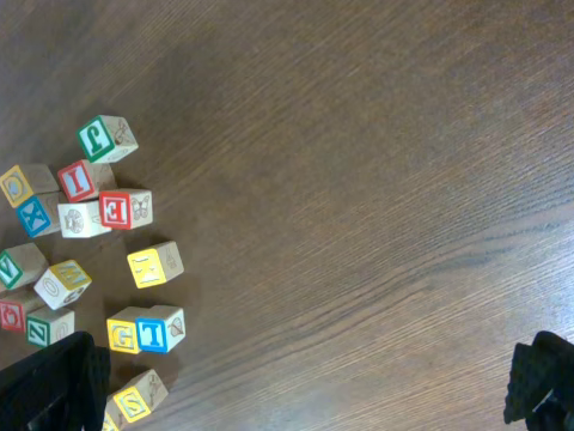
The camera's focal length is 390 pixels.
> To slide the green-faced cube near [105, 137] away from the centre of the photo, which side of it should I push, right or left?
right
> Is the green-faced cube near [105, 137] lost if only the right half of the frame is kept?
yes
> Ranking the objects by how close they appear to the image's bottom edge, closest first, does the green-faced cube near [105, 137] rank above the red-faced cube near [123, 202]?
no
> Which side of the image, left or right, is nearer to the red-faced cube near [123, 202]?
left
